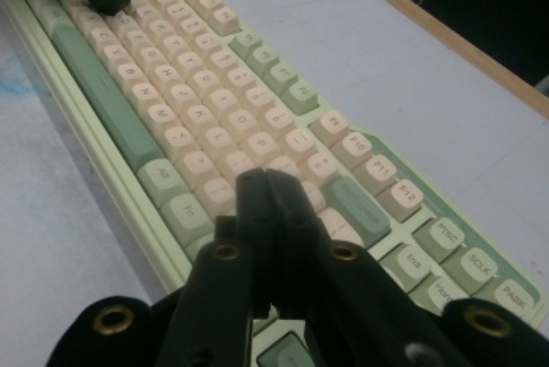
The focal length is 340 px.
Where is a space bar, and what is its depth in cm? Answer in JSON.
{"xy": [134, 140], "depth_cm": 17.4}
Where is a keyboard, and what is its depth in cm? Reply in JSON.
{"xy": [192, 107], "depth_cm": 19.3}
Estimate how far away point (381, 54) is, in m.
0.33
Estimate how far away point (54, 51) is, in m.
0.21
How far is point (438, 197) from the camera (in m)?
0.19
